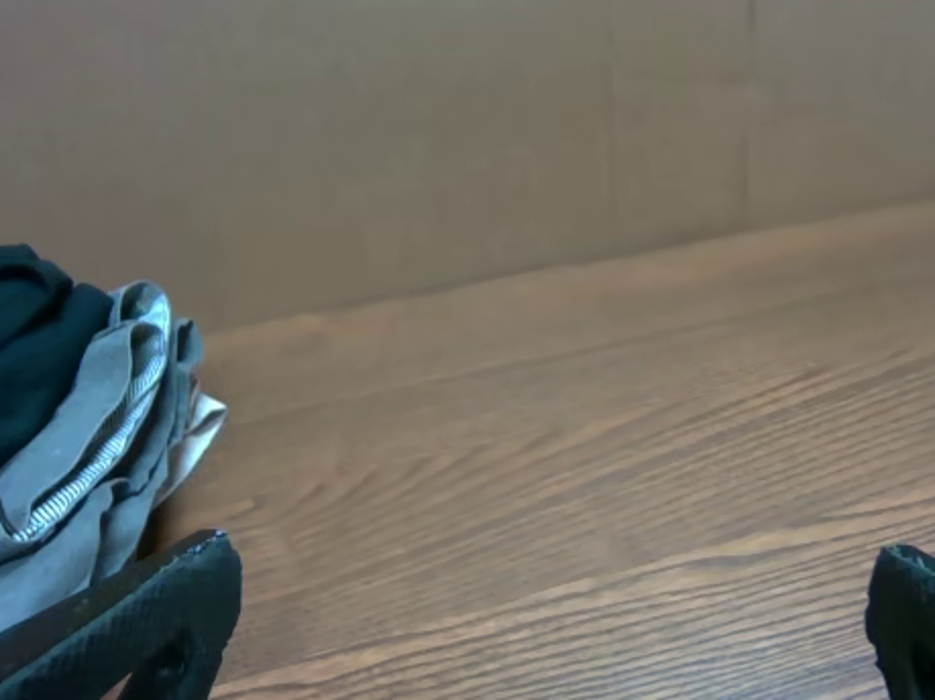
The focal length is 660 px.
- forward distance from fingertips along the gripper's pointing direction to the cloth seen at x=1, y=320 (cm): 23.8
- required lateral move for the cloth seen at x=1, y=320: left
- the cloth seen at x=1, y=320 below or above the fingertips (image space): above
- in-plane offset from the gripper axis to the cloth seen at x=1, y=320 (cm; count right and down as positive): (-29.0, 7.1)
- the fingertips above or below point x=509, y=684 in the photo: above
